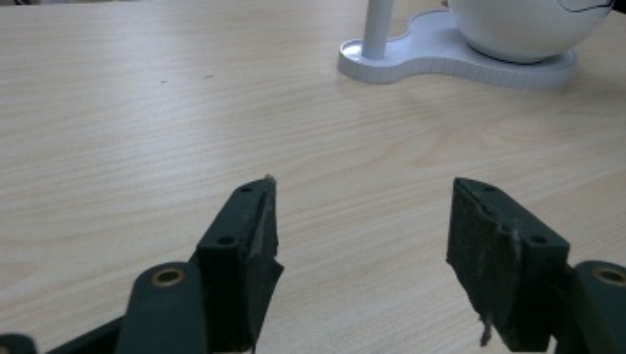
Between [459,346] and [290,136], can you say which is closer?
[459,346]

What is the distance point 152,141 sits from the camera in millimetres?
235

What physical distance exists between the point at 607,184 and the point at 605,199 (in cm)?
1.8

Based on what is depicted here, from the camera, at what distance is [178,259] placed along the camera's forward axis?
17.1 cm

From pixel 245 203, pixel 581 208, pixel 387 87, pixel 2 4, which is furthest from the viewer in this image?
pixel 2 4

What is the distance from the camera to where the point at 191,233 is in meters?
0.18

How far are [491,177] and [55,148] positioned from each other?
25.7cm

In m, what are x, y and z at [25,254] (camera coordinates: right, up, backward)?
(-0.123, -0.033, -0.169)

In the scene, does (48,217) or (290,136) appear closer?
(48,217)

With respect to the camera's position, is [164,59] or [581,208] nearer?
[581,208]

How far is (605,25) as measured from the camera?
494 millimetres

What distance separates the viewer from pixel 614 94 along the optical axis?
1.089 ft

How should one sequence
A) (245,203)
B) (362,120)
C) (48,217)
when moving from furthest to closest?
(362,120) > (48,217) > (245,203)

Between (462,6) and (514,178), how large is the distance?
0.17m

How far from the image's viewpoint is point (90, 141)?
0.759 feet

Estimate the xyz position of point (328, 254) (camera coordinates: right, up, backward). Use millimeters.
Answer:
(8, -36, -178)

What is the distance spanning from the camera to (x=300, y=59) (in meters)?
0.34

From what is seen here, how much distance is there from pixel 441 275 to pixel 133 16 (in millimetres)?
379

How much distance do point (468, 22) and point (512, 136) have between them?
11.8 centimetres

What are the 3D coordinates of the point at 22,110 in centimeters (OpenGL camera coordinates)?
(-18.4, 4.3, -25.2)

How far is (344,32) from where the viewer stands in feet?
1.30

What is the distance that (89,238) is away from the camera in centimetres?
17.8

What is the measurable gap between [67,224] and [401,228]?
15.9 centimetres
